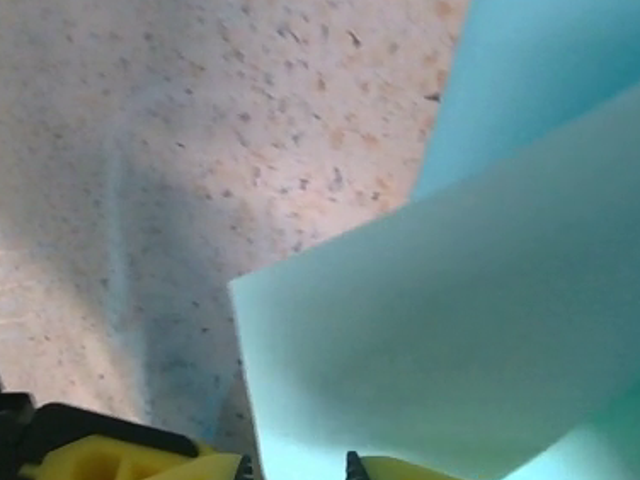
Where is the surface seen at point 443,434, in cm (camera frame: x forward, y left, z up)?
(10.8, -2.0, -3.1)

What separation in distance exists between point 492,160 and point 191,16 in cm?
9.5

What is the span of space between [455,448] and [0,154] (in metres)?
0.276

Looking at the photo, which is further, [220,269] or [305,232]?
[220,269]

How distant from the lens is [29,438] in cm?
14.8

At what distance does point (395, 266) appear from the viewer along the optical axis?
0.101 metres

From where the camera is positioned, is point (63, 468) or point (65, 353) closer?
point (63, 468)

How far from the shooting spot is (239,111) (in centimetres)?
15.6

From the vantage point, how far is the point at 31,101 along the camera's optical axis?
26.5cm

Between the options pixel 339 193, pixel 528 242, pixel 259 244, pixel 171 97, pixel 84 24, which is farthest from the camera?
pixel 84 24

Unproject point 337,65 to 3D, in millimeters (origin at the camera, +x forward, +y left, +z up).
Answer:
(129, -3, 34)

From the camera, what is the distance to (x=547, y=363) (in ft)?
0.316

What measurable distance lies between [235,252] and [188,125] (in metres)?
0.037

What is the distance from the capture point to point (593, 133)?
8.5 cm

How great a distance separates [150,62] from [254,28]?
5.0cm

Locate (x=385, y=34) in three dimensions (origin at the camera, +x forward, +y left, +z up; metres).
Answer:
(0.119, -0.012, 0.036)

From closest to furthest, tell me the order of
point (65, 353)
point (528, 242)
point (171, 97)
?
point (528, 242)
point (171, 97)
point (65, 353)

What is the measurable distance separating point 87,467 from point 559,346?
0.353ft

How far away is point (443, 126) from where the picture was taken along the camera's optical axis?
0.113 m

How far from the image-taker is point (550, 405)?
9.9 cm

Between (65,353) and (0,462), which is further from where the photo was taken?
(65,353)

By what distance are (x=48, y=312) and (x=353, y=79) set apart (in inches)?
8.43

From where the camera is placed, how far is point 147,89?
0.619 feet
